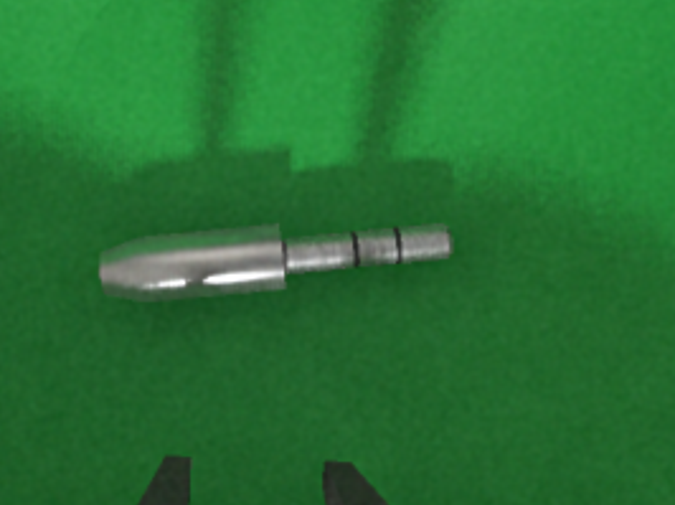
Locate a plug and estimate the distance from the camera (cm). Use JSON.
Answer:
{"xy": [255, 260], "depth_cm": 17.7}

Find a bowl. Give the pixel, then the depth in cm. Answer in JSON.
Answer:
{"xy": [305, 26], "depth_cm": 18.5}

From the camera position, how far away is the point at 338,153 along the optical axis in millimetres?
189

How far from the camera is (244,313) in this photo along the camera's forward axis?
0.192 meters

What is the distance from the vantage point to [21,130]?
0.181 metres

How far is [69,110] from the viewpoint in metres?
0.183

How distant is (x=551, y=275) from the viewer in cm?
18.4

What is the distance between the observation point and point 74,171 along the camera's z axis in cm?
18.5
